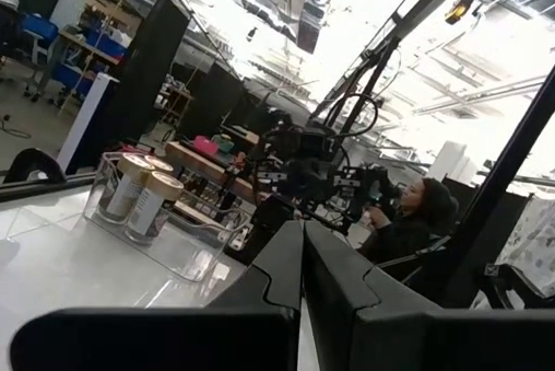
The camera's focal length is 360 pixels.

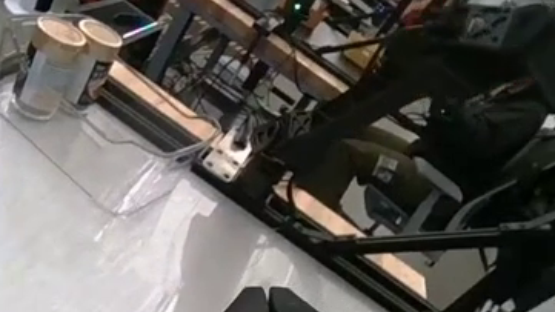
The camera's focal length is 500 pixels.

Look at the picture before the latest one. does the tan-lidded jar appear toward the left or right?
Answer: left
